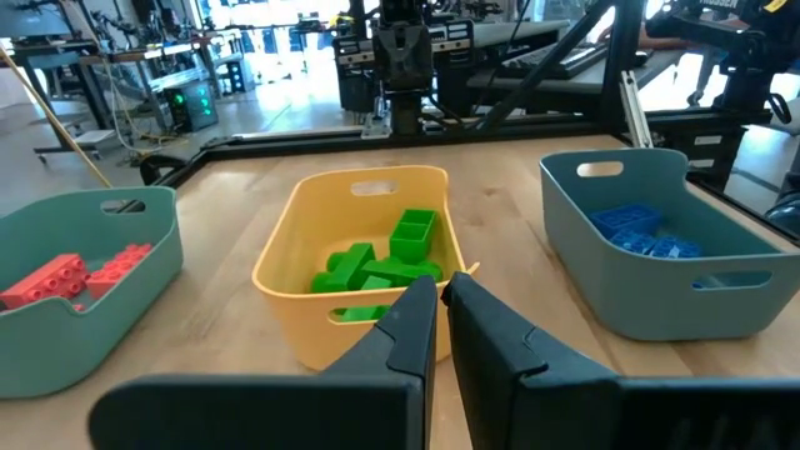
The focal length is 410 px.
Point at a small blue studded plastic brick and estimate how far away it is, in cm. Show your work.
Location: (670, 248)
Edge pixels: (653, 247), (699, 247)
Size in the image = 699 - 653 = 46 px
Real size ≈ 3.9 cm
Depth = focal length * real size / size in the image = 410 * 3.9 / 46 = 34.8 cm
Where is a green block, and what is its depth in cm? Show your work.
Location: (413, 235)
Edge pixels: (392, 232), (432, 239)
Size in the image = sqrt((432 - 392)^2 + (239 - 232)^2) = 41 px
Real size ≈ 3.7 cm
Depth = focal length * real size / size in the image = 410 * 3.7 / 41 = 37.0 cm
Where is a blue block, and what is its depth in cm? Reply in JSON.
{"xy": [634, 218], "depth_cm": 39.2}
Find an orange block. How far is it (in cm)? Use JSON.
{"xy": [59, 276], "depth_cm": 35.3}
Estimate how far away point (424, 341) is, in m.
0.070
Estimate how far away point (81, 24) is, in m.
3.768
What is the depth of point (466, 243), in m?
0.423
